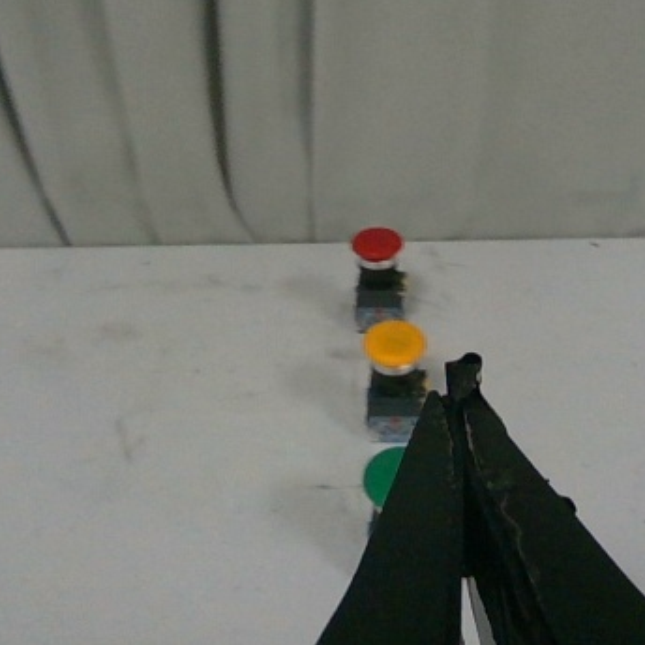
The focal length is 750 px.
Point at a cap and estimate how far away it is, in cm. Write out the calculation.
Position in the image: (374, 242)
Edges: (353, 245), (402, 245)
Size in the image = 402 - 353 = 49 px
Real size ≈ 3.5 cm
Distance from the camera = focal length · real size / size in the image = 750 · 3.5 / 49 = 53.6 cm
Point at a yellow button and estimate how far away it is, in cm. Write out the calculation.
Position in the image: (394, 345)
Edges: (364, 345), (424, 345)
Size in the image = 424 - 364 = 60 px
Real size ≈ 3.6 cm
Distance from the camera = focal length · real size / size in the image = 750 · 3.6 / 60 = 45.0 cm
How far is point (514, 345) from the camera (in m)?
0.555
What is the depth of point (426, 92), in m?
0.574
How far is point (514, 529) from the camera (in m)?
0.072
